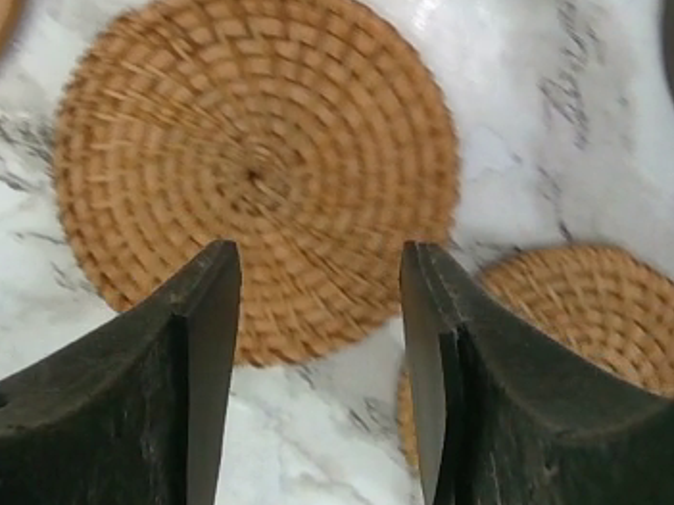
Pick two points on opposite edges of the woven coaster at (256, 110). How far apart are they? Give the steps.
Actual size ≈ 10.5 cm
Edge pixels: (69, 83), (438, 241)
Size in the image = sqrt((438 - 69)^2 + (241 - 83)^2) = 401 px
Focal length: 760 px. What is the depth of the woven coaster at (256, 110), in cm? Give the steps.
Distance from the camera = focal length * actual size / size in the image = 760 * 10.5 / 401 = 19.9 cm
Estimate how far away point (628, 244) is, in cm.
21.6
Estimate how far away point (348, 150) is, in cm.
20.0
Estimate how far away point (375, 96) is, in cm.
19.7
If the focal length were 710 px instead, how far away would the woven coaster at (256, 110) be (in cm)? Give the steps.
Distance from the camera = focal length * actual size / size in the image = 710 * 10.5 / 401 = 18.6 cm
